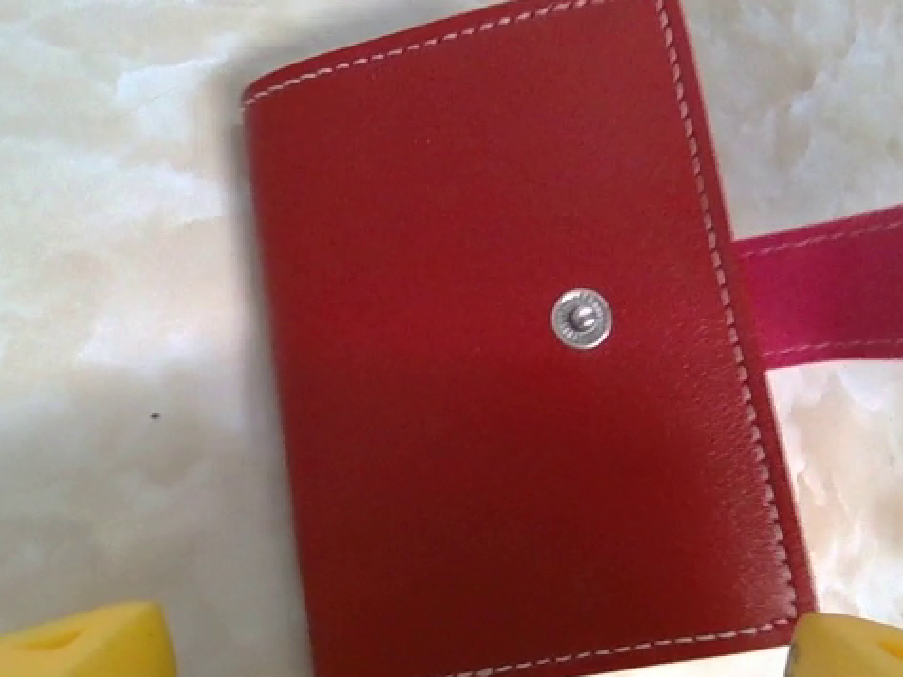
Can you estimate how wide the red stitched-leather card holder actually is?
[A] 156 millimetres [B] 721 millimetres [C] 73 millimetres [D] 335 millimetres
Answer: C
Okay, and how long is the red stitched-leather card holder?
[A] 60 millimetres [B] 103 millimetres
Answer: B
How far away does the red stitched-leather card holder sit from the point where this was shot?
[A] 13 millimetres [B] 111 millimetres [C] 27 millimetres [D] 55 millimetres
Answer: B
